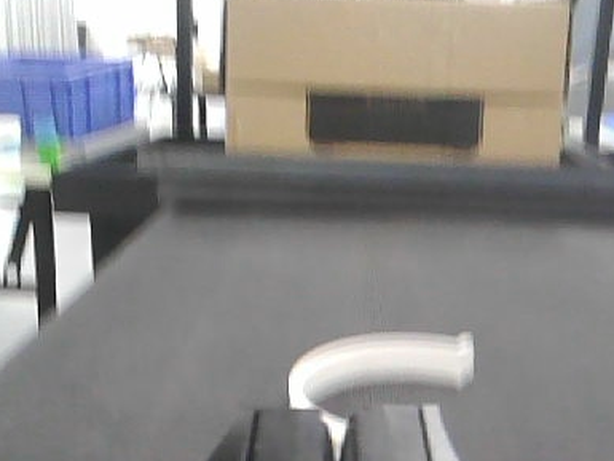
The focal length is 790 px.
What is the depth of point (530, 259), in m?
0.893
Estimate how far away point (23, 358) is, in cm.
61.0
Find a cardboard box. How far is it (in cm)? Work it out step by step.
Position in the image: (381, 77)
Edge pixels: (227, 74), (563, 84)
Size in the image = sqrt((563 - 227)^2 + (84 - 74)^2) = 336 px
True size: about 46.5 cm
Distance = focal length * true size / size in the image = 790 * 46.5 / 336 = 109.3 cm
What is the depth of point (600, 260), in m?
0.894
